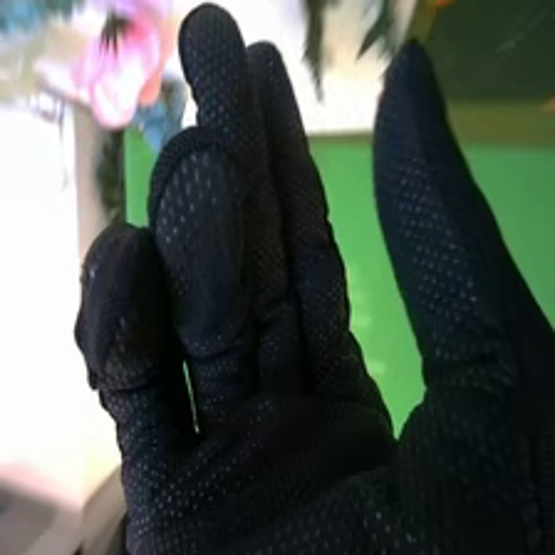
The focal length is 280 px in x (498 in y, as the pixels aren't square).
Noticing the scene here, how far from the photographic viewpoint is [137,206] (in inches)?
28.05

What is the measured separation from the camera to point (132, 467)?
2.94 inches

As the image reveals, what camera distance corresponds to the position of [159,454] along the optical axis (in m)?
0.074

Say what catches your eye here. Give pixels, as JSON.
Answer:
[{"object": "pink flower", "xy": [122, 60]}]
